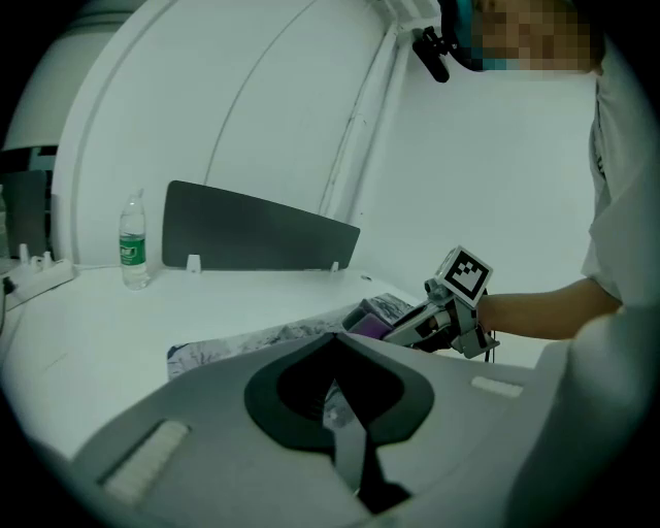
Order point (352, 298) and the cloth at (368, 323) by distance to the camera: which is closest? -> the cloth at (368, 323)
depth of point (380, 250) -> 0.960m
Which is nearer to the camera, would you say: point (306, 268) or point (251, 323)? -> point (251, 323)
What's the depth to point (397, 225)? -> 0.888m
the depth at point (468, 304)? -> 0.162m
